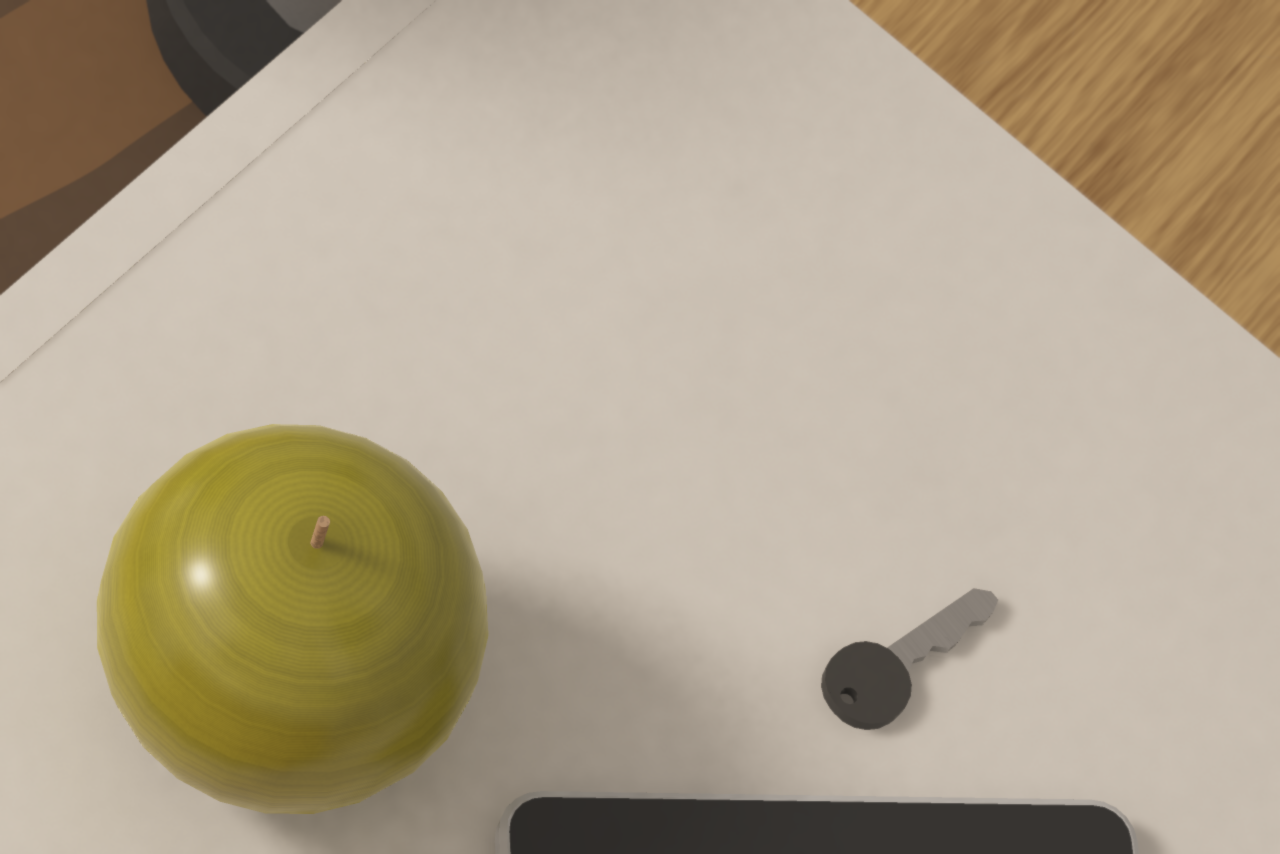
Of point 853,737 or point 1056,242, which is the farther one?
point 1056,242

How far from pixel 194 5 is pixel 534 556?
416mm

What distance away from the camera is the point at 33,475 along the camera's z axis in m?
0.891

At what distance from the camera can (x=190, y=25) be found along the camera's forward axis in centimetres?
127.0

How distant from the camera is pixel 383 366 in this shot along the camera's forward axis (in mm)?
920

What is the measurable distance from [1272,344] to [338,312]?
1.411 metres

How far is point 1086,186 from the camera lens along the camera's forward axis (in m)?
2.293

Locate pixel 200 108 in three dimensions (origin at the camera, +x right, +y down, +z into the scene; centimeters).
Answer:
(-13.9, -10.1, 129.1)

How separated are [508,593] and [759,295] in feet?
0.329

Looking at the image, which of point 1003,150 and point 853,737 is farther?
point 1003,150

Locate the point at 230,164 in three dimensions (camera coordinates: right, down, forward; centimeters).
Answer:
(-9.4, -6.0, 93.5)

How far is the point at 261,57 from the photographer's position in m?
1.269

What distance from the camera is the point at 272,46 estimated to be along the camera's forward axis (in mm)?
1271

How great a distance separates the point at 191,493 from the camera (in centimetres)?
82.4

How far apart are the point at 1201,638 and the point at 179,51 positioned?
1.555 feet

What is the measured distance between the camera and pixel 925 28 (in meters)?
2.319

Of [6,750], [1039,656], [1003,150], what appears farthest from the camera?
[1003,150]

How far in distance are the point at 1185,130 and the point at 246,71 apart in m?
1.146

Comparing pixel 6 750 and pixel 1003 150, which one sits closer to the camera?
pixel 6 750

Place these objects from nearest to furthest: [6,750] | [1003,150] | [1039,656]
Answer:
[6,750] → [1039,656] → [1003,150]

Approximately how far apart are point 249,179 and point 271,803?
0.559ft

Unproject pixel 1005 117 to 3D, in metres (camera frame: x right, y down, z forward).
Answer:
(0.207, -0.175, 2.302)

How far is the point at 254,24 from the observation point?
50.13 inches
